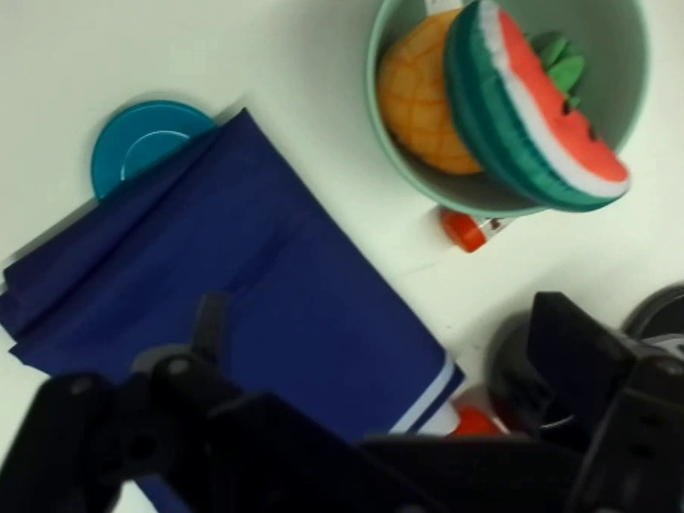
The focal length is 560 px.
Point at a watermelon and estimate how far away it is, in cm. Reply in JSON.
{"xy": [533, 117], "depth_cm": 27.7}
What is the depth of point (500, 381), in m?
0.436
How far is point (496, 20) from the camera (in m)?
0.279
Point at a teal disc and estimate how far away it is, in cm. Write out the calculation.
Pixel: (144, 144)
Edge pixels: (90, 167), (189, 105)
Apparent size = √((189 − 90)² + (167 − 105)²) = 117 px
Physical size ≈ 8.0 cm
Depth = focal length × physical size ÷ apparent size = 560 × 8.0 ÷ 117 = 38.3 cm
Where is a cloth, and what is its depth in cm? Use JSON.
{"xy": [267, 269], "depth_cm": 39.4}
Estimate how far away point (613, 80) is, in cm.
34.2
